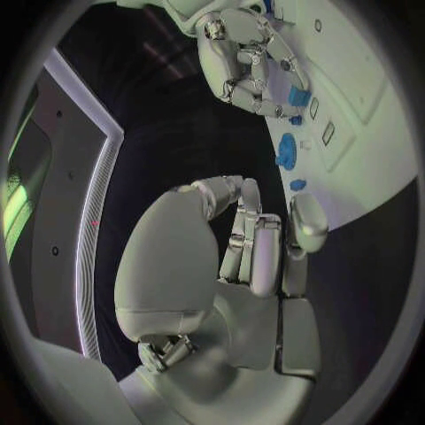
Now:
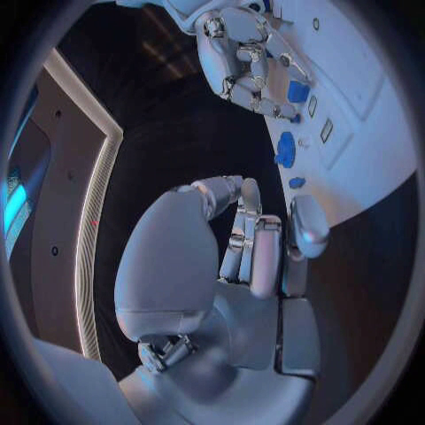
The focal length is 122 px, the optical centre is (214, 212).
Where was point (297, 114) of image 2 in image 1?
[299, 116]
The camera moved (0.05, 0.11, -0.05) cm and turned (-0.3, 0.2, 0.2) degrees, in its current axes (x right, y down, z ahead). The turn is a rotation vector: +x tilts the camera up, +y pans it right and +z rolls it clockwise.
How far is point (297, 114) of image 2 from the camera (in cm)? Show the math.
Match in image 1: (299, 116)
Lens distortion: too large to triangulate
Depth ~ 13.4 cm
